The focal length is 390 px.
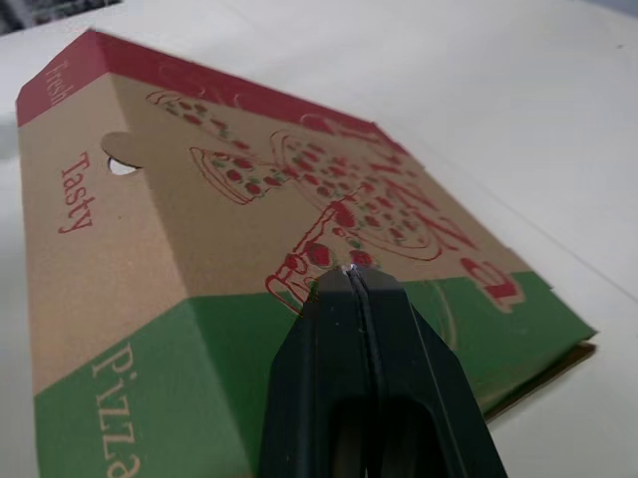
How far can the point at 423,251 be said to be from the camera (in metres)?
0.179

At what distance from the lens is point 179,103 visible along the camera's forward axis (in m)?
0.173

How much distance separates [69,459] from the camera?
3.28 inches

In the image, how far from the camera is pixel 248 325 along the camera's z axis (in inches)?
3.77

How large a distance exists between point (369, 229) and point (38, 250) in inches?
4.69

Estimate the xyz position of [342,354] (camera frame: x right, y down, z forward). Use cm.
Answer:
(0.3, 1.9, 6.3)

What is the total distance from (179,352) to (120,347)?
1.8 centimetres

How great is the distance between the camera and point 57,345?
99 mm

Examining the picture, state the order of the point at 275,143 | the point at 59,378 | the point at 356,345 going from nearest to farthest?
the point at 356,345, the point at 59,378, the point at 275,143

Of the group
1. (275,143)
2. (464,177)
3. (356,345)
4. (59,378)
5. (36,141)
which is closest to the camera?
(356,345)

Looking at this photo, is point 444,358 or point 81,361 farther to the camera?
point 81,361

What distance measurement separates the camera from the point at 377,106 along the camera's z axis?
0.415m

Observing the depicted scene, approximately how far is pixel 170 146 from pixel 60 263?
0.053 m

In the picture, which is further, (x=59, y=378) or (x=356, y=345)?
(x=59, y=378)

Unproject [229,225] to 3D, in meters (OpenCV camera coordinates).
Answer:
(-0.028, -0.004, 0.121)

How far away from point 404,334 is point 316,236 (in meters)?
0.079

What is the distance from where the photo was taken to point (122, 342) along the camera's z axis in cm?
9.3

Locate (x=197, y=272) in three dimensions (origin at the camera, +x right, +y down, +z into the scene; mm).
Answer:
(-32, 9, 100)

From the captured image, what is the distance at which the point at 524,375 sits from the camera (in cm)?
15.9

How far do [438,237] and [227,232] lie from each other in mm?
123

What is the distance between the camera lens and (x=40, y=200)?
0.434 feet

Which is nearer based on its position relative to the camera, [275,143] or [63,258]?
[63,258]

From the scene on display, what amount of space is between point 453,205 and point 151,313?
0.748 feet
